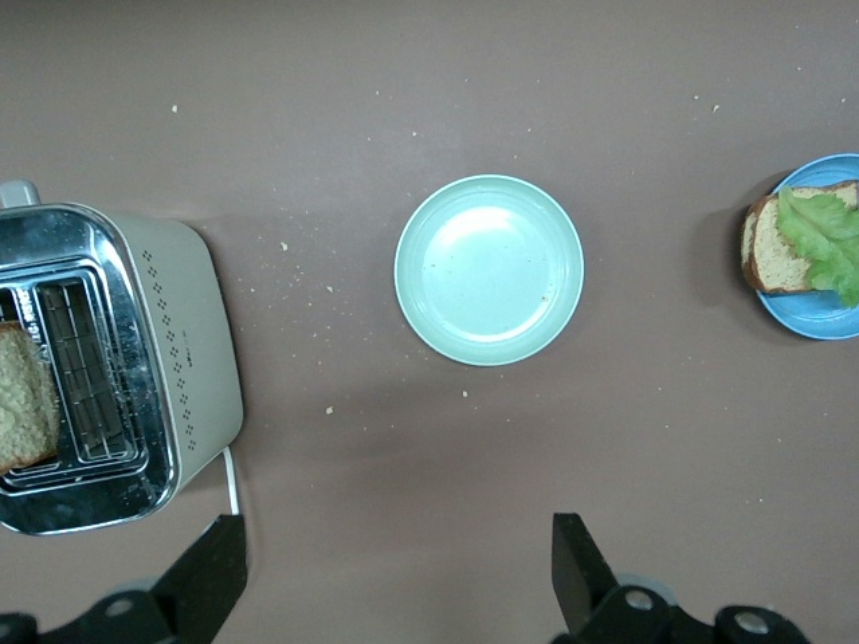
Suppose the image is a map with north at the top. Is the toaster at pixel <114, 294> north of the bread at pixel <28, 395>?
yes
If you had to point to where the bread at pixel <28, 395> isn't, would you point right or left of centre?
right
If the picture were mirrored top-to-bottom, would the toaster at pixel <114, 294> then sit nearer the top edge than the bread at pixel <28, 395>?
no
